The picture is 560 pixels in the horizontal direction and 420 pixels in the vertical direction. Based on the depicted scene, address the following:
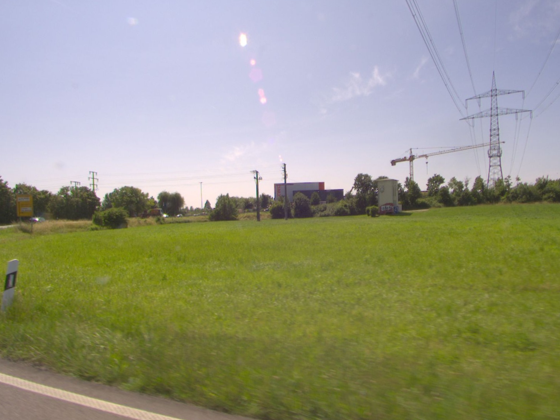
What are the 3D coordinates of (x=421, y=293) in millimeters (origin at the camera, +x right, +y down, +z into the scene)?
(3488, 1987, 9243)

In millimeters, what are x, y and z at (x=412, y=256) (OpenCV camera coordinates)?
(5767, 1944, 16389)

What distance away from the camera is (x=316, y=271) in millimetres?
12619

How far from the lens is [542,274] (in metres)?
11.2

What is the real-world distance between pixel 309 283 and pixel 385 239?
1693cm

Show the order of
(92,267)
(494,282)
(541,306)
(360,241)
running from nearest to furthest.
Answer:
(541,306)
(494,282)
(92,267)
(360,241)

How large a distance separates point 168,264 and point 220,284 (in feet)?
19.6

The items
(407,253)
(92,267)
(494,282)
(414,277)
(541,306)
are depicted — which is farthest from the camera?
(407,253)

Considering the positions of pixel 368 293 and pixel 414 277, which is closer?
pixel 368 293

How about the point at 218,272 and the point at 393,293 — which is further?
the point at 218,272

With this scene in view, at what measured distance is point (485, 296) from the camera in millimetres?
8954

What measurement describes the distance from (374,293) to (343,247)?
1254 centimetres

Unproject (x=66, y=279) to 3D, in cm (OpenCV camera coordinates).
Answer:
(-678, 214, 1247)

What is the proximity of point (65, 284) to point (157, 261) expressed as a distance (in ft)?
22.4

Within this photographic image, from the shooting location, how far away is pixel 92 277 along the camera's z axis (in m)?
13.3

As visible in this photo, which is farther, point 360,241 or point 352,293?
point 360,241

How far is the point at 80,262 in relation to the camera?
17915 millimetres

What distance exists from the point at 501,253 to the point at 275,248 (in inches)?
461

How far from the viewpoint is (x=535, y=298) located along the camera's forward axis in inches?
329

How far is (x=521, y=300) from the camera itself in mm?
8366

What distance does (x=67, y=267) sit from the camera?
54.6 ft

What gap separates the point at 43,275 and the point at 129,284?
4.51 metres

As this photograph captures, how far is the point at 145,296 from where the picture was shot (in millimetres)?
9626
